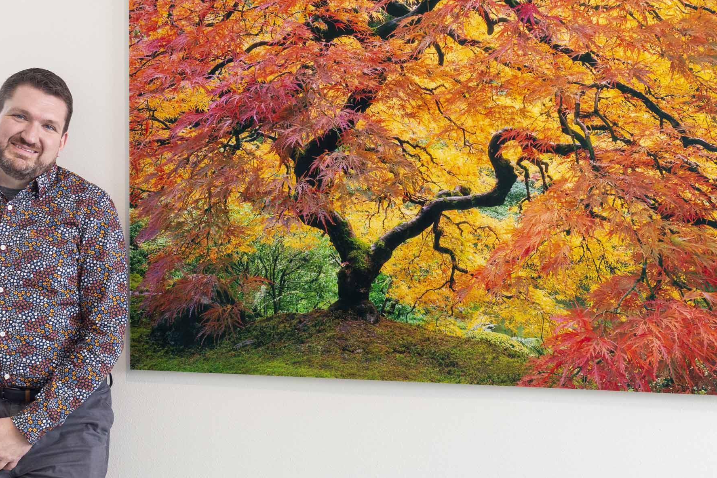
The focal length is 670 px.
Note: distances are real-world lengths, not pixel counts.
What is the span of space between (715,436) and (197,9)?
1.65 meters

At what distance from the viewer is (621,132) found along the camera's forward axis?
159cm

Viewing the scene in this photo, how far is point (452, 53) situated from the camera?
1628 millimetres

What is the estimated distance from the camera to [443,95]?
1635mm

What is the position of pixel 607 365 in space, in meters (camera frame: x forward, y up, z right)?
(1.62, -0.30, 0.59)

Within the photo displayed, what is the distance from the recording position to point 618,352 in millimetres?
1616

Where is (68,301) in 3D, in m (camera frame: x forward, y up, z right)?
(1.56, -0.15, -0.69)

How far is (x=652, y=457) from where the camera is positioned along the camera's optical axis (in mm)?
1653

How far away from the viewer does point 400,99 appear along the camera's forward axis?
64.8 inches

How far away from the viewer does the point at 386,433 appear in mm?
1726

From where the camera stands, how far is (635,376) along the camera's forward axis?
1616 mm

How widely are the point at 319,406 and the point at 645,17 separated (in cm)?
124

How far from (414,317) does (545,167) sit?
0.48m

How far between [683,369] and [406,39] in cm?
102

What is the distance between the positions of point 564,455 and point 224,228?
102 cm

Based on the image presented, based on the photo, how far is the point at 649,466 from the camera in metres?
1.65

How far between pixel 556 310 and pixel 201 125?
100cm

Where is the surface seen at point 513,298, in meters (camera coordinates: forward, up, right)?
(1.63, -0.14, 0.37)
